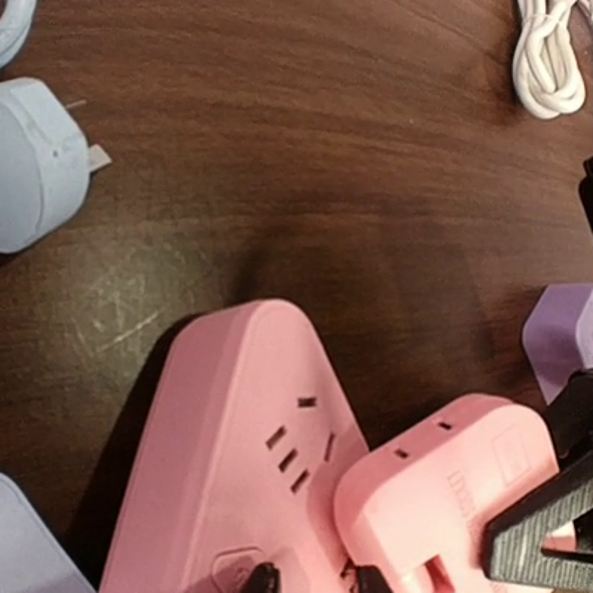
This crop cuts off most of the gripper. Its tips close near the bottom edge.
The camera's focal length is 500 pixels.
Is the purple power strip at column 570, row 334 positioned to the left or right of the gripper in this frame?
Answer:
right
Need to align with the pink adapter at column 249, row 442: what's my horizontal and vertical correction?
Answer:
14 millimeters left; 23 millimeters up
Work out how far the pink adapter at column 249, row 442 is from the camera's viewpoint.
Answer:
101 millimeters
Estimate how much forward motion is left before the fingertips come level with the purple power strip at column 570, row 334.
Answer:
131 millimeters
